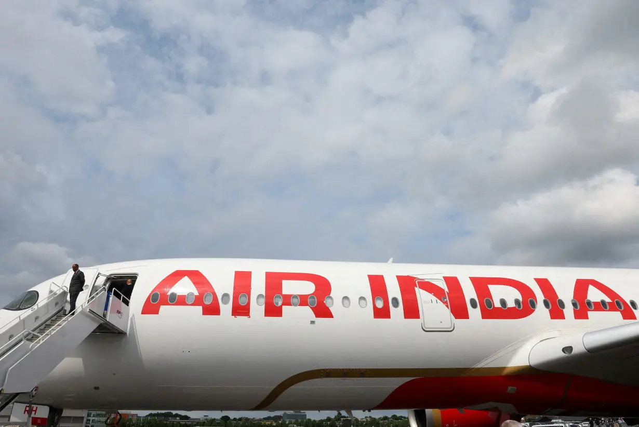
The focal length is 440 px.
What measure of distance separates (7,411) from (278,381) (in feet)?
16.8

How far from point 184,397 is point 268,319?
245cm

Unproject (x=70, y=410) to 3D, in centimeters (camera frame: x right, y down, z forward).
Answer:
(-544, 432, 969)

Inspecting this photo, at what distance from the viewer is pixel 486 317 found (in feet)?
34.3

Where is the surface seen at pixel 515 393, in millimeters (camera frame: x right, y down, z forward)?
(4503, 4144, 10188)

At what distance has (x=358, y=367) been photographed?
9.62m

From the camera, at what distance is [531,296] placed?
36.3ft

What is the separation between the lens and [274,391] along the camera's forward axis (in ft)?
31.6

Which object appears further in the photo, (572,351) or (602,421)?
(602,421)

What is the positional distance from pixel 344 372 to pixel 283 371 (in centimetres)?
132

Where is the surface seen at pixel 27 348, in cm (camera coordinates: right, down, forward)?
(-481, 222, 729)

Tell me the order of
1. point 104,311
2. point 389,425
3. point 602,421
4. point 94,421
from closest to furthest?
point 104,311 → point 94,421 → point 389,425 → point 602,421

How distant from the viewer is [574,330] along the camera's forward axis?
10742mm

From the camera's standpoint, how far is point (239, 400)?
9.69 meters

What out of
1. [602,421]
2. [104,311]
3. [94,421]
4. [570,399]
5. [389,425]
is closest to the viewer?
[104,311]

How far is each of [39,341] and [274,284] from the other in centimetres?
453

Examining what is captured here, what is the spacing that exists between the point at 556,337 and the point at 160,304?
907cm

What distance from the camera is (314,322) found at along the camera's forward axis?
31.5ft

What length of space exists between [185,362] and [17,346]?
3052mm

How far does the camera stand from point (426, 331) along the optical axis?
32.8 feet

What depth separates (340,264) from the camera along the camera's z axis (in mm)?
11117
